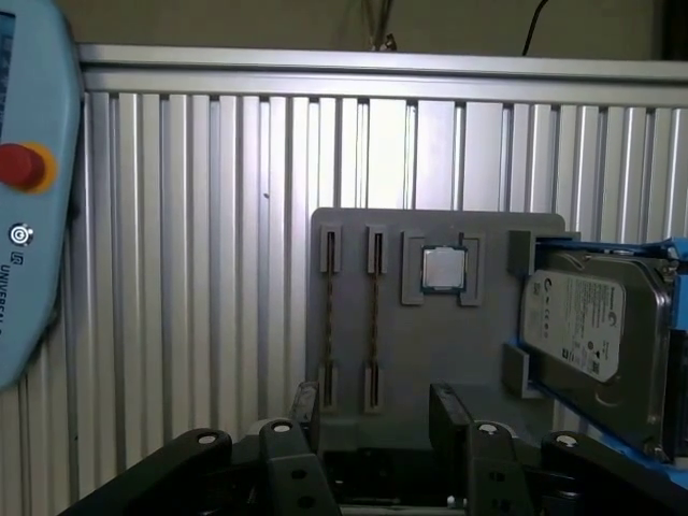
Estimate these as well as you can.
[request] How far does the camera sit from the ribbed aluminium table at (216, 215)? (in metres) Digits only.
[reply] 0.345
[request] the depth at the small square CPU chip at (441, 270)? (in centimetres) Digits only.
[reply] 33.2
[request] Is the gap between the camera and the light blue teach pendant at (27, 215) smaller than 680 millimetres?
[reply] Yes
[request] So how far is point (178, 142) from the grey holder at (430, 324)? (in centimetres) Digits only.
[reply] 25.0
